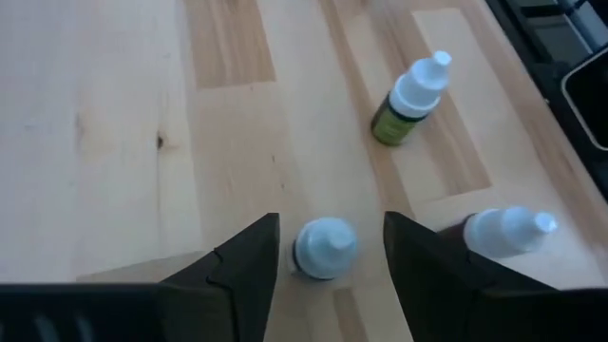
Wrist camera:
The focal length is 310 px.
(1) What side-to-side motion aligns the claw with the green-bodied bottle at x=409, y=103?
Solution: Right 1.2 inches
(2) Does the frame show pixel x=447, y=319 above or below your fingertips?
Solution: Below
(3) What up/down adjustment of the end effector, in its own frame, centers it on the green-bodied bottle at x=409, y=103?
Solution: Up 1.6 inches
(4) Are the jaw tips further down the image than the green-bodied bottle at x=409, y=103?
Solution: Yes
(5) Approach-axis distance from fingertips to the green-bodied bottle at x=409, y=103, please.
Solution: 0.9 inches
